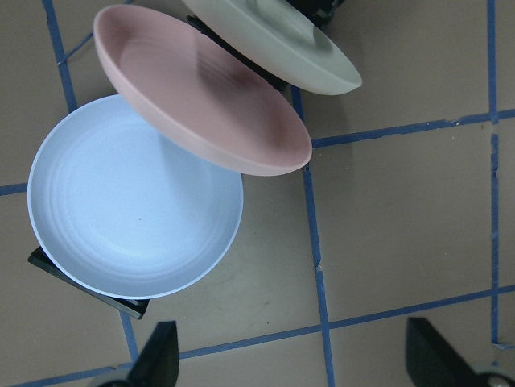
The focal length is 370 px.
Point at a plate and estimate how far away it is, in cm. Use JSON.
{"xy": [133, 215], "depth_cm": 39.2}
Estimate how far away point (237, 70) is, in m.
0.373
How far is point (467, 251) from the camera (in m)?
0.496
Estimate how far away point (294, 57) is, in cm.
23.9
